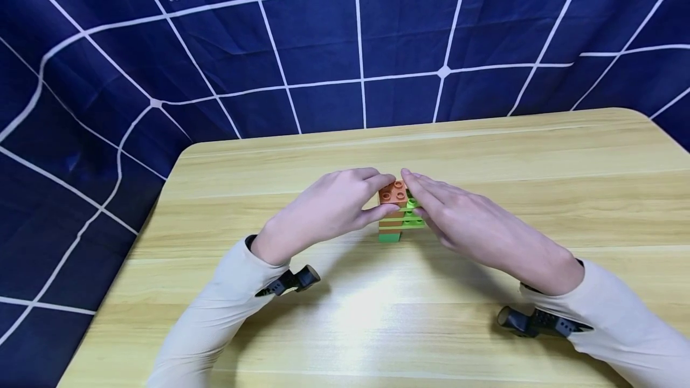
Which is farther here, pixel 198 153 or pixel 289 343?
pixel 198 153

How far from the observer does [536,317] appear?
0.819 ft

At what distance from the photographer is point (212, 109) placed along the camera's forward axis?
56.4 cm

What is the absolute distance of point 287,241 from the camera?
24.4 centimetres

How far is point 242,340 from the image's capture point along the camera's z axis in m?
0.355

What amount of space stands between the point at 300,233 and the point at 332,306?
19.2cm

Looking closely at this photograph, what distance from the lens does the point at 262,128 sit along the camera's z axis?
0.598 m

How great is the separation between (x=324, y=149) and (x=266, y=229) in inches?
13.51

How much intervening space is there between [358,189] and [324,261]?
0.205 metres

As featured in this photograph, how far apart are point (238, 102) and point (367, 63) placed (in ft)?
0.943

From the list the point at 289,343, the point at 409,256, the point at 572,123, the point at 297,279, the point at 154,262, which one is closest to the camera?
the point at 297,279

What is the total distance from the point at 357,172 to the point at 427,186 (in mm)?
94

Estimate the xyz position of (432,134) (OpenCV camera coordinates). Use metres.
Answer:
(0.207, -0.141, 0.544)

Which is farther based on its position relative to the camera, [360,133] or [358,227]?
[360,133]

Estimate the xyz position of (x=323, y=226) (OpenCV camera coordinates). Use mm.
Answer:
(-13, 36, 243)

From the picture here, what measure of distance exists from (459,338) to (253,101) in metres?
0.592

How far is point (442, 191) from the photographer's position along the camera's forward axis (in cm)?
27.2

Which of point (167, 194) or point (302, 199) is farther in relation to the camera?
point (167, 194)

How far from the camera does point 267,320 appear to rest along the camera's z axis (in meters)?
0.367

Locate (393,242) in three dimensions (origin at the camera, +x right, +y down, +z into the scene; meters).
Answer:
(0.092, 0.087, 0.406)

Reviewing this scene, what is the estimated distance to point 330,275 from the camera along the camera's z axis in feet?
1.276

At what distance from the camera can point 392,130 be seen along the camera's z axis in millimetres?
570

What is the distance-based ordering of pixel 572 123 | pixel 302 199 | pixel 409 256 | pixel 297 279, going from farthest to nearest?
pixel 572 123 → pixel 409 256 → pixel 297 279 → pixel 302 199
